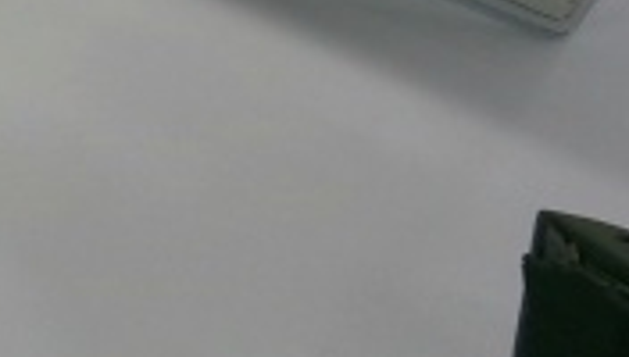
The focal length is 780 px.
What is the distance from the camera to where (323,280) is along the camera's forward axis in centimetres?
22.7

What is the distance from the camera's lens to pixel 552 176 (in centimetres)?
25.2

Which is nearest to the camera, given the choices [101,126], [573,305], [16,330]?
[573,305]

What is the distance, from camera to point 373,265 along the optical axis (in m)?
0.231

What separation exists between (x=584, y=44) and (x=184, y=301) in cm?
15.7

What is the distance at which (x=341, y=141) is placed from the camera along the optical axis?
0.814 ft

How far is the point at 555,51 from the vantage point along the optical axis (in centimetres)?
27.4

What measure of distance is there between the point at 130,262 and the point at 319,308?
5.6 cm

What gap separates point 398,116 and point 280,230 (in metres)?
0.055

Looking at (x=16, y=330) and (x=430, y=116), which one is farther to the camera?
(x=430, y=116)

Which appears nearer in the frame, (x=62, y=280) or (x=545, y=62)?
(x=62, y=280)

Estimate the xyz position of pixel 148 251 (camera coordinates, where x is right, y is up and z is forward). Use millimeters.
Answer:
(-49, -21, 223)

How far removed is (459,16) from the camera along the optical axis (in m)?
0.276

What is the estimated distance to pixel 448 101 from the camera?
0.851 ft

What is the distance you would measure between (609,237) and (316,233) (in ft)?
0.466

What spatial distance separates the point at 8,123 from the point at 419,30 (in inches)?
5.45

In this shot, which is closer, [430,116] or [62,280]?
[62,280]

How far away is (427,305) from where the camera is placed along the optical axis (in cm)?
22.7

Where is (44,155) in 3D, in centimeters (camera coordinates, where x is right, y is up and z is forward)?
(-8.4, 0.7, 23.2)

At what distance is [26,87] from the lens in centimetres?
24.2

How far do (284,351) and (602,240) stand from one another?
0.440ft

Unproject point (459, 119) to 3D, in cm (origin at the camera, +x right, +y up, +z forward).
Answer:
(4.3, 1.8, 25.7)

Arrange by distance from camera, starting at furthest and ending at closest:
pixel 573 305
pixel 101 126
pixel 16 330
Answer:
pixel 101 126 > pixel 16 330 > pixel 573 305
